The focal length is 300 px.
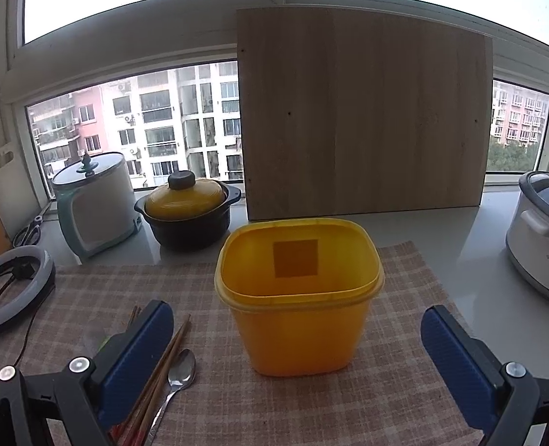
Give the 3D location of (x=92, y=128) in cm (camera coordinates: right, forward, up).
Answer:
(-45.5, 61.6, 23.0)

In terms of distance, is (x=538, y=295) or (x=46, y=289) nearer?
(x=538, y=295)

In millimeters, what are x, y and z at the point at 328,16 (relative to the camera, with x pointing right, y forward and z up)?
(91, 439, 372)

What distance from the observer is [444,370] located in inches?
3.20

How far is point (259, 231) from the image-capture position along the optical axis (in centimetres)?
31.7

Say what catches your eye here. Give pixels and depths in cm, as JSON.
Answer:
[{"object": "metal spoon", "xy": [173, 388], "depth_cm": 28.8}, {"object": "container", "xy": [300, 299], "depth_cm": 22.0}]

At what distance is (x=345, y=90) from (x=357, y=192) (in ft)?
0.669

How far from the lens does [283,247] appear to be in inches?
12.91

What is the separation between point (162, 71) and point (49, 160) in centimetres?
41.6

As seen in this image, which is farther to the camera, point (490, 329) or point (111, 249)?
point (111, 249)

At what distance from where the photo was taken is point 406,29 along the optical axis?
446 millimetres

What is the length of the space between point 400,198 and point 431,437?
1.574ft

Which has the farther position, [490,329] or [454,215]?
[454,215]

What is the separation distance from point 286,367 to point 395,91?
506 millimetres

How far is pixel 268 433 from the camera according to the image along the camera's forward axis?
0.804ft

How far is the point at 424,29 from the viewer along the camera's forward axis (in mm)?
444

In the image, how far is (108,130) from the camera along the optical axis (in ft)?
2.042

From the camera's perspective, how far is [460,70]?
47.7 cm
